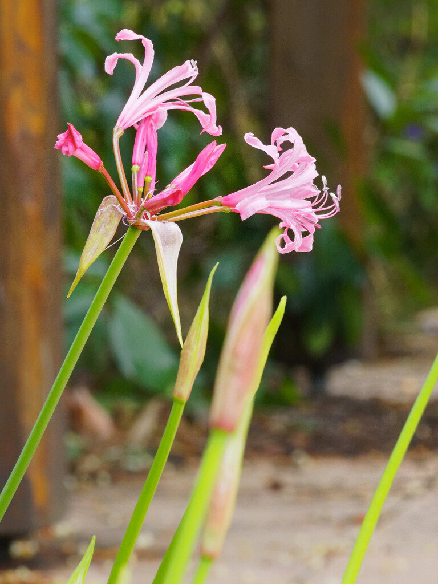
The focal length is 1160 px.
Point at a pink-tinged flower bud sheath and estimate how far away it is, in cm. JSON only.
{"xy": [245, 339], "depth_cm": 36.2}
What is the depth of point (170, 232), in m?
0.453
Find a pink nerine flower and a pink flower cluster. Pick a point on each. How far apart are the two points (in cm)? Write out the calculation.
Pink nerine flower: pixel (287, 192), depth ≈ 48.2 cm
Pink flower cluster: pixel (246, 201), depth ≈ 46.9 cm
Difference across the image ≈ 1.8 cm
Depth difference = 48.2 − 46.9 = 1.3 cm
Straight-line distance = √(difference across the image² + depth difference²) = √(1.8² + 1.3²) = 2.2 cm
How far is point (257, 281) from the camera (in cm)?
36.7
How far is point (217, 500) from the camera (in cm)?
37.9
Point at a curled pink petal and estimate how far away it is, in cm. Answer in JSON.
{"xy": [121, 55], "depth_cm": 51.6}
